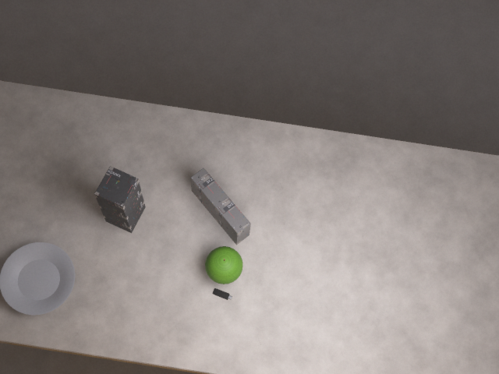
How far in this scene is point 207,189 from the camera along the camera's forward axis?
1.751 metres

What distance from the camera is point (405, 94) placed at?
8.675ft

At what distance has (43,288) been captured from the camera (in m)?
1.745

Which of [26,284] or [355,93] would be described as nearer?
[26,284]

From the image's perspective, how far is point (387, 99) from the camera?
2636 mm

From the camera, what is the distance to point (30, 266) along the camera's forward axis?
5.779 feet

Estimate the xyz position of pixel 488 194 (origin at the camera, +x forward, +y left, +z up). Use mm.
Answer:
(1868, -558, -17)

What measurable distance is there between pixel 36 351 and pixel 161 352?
29.18 inches

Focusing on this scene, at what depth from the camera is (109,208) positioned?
5.539ft

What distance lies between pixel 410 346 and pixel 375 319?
0.093 meters

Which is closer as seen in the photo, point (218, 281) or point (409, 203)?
point (218, 281)

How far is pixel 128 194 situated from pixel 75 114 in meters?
0.359

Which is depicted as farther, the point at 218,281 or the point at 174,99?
the point at 174,99

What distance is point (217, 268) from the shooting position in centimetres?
170.7

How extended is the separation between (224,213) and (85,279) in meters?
0.342

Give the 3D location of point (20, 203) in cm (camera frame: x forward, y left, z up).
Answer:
(181.6, 51.9, -3.8)

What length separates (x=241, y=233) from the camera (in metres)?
1.741
